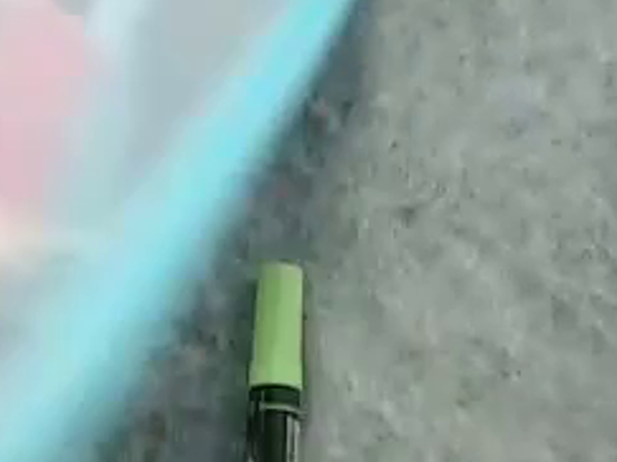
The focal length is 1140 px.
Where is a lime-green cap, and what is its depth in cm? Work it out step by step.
Location: (280, 290)
Edge pixels: (275, 384), (278, 264)
Size in pixels = √((278 − 275)² + (384 − 264)²) = 120 px
Physical size ≈ 2.5 cm
Distance = focal length × physical size ÷ size in pixels = 1140 × 2.5 ÷ 120 = 23.8 cm
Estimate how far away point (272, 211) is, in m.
0.243
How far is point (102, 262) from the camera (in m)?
0.231
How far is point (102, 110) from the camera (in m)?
0.245
